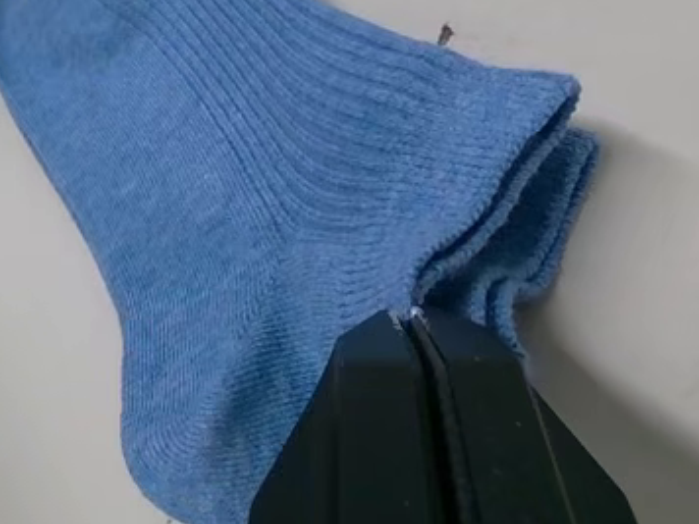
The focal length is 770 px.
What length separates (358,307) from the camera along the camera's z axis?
11.8cm

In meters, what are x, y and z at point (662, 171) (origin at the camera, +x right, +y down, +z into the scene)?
(0.051, -0.015, 0.125)

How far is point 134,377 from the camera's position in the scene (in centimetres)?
15.0

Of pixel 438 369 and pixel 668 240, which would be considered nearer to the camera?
pixel 438 369

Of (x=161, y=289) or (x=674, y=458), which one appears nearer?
(x=674, y=458)

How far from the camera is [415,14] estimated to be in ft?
0.544

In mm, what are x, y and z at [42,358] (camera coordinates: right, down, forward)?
(-75, 24, 187)

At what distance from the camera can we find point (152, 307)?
0.158 meters

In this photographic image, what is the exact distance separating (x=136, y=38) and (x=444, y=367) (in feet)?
0.488

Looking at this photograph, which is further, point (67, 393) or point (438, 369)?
point (67, 393)

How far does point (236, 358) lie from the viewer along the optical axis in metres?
0.132

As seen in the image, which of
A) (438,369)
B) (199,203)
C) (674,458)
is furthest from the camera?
(199,203)

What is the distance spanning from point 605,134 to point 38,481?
0.140 meters

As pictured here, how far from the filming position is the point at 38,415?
180 millimetres

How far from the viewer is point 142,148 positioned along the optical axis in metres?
0.179

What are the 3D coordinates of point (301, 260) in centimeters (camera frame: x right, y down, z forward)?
(-0.9, 0.0, 13.7)

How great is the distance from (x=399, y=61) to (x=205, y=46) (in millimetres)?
59

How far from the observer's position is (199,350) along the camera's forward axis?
0.464 ft

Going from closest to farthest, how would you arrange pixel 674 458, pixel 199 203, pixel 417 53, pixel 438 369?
pixel 438 369 → pixel 674 458 → pixel 417 53 → pixel 199 203

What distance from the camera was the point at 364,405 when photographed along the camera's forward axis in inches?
2.76

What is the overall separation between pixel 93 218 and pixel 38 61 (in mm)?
63

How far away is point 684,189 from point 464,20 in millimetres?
60
